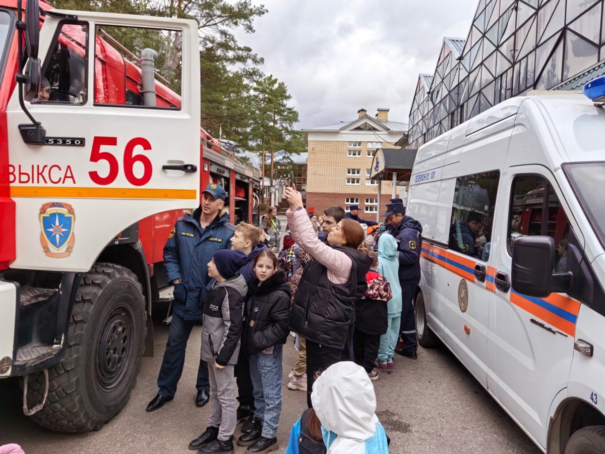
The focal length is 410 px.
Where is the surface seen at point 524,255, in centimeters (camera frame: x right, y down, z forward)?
(116, 15, 215)

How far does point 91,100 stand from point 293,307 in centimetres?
201

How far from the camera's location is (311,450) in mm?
1734

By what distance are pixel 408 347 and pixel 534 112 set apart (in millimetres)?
3258

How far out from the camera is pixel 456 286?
409 cm

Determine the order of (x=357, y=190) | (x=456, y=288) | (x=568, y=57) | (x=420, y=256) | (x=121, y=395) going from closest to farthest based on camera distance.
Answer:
1. (x=121, y=395)
2. (x=456, y=288)
3. (x=420, y=256)
4. (x=568, y=57)
5. (x=357, y=190)

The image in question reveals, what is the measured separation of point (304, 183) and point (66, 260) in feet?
179

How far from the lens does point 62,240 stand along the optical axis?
270 cm

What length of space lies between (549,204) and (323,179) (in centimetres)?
4284

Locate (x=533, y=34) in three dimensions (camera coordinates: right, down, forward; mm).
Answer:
(7260, -6054, 12898)

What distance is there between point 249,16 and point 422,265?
44.4 feet

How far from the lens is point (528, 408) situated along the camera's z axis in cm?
262

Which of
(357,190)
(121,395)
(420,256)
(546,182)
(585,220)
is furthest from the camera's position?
(357,190)

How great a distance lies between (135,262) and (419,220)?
3823 mm

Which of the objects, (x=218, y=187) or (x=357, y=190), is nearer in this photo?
(x=218, y=187)

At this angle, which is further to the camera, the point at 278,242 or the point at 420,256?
the point at 278,242

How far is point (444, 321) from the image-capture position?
445cm

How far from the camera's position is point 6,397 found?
3.64 meters

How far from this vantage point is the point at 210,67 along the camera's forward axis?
1446 cm

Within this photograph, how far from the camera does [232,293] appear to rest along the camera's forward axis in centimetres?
293

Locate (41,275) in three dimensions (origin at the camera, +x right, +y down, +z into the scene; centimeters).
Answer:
(-175, 32, 274)

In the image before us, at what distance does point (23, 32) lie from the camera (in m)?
2.40

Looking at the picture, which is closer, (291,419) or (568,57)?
(291,419)
